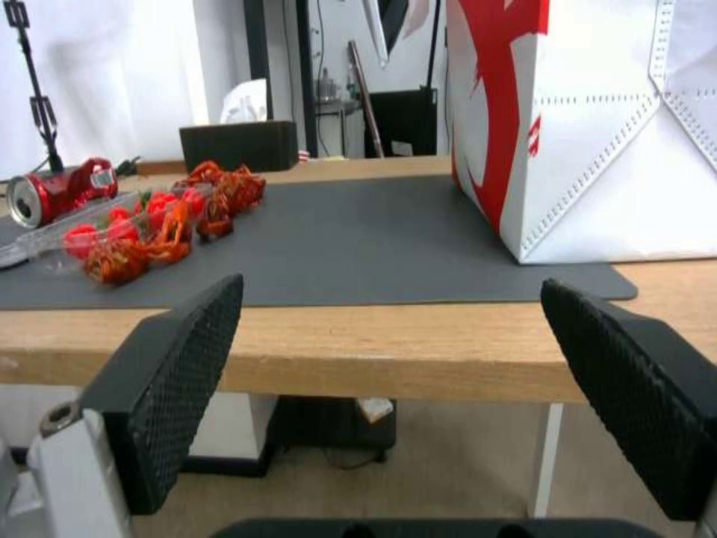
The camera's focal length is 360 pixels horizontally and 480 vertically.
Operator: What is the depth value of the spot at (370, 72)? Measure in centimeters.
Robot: 280.2 centimeters
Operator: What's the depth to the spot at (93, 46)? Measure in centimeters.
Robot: 85.3 centimeters
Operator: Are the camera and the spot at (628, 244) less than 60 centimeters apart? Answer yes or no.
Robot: Yes
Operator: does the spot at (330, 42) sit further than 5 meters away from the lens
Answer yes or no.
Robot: No
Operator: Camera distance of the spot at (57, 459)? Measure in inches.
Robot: 2.4 inches
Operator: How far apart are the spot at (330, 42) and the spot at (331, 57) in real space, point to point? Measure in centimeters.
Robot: 7.6 centimeters
